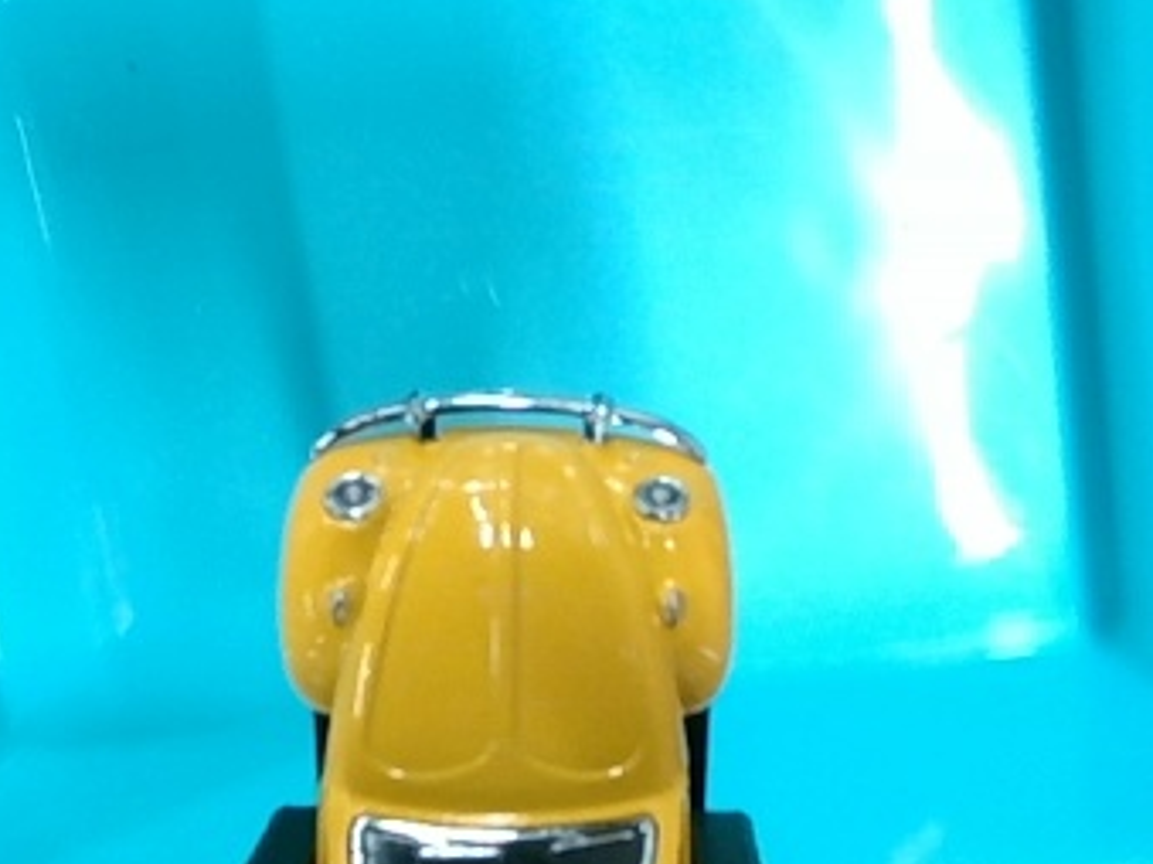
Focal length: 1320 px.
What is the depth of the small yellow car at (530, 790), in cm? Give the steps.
Real size ~ 3.7 cm
Edges: (321, 790), (692, 790)
Size in pixels = 692 - 321 = 371 px
Distance = focal length * real size / size in pixels = 1320 * 3.7 / 371 = 13.2 cm
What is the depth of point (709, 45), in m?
0.30
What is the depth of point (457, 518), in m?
0.13
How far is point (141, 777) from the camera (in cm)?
33.4
